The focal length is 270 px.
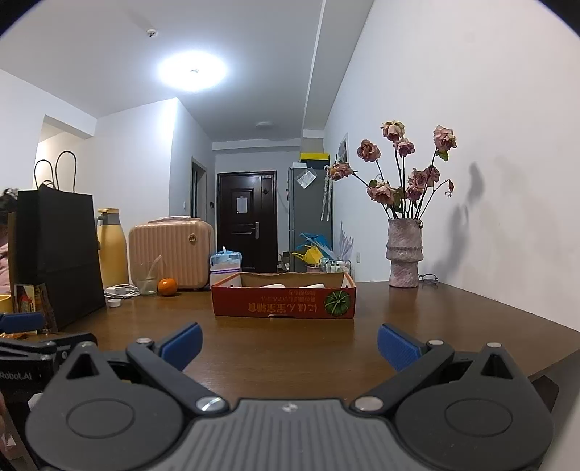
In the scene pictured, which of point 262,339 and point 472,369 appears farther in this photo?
point 262,339

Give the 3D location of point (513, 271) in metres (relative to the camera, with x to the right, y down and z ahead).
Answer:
(0.604, 0.026, 0.552)

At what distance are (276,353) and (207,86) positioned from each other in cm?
328.5

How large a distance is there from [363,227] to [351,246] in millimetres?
442

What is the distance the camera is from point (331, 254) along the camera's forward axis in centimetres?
277.8

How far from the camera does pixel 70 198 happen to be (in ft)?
1.626

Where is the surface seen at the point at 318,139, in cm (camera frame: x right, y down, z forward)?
(41.1, -191.3, 391.8)

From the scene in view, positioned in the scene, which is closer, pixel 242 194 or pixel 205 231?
pixel 205 231

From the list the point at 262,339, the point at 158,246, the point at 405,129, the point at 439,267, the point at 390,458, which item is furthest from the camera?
the point at 405,129

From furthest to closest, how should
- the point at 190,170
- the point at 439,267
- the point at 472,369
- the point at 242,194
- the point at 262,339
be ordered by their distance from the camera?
1. the point at 242,194
2. the point at 190,170
3. the point at 439,267
4. the point at 262,339
5. the point at 472,369

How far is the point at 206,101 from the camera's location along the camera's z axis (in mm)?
2974

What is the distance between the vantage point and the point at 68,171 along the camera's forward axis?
272.6 cm

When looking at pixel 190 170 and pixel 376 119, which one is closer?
pixel 376 119

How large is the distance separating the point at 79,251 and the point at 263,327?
1.669ft

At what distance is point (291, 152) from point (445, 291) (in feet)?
15.581

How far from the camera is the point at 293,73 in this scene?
246.1cm

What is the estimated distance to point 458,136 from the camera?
748 millimetres

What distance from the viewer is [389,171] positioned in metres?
1.464

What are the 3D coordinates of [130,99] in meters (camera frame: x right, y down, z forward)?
(-2.044, -2.057, 2.500)

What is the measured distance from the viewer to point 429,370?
7.0cm

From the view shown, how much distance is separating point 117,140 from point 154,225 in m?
3.033

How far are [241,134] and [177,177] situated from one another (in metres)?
1.831

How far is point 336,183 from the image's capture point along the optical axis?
3.086m
